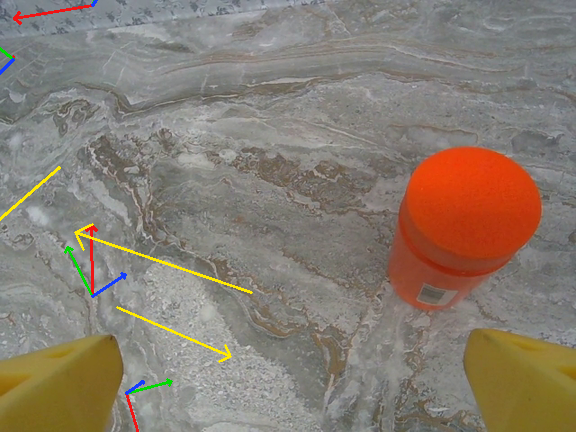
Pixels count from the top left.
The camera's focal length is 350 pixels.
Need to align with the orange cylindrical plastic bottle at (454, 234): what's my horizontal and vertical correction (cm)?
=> 6.4 centimeters right, then 0.8 centimeters up
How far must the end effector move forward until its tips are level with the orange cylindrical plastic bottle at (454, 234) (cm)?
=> 5.0 centimeters
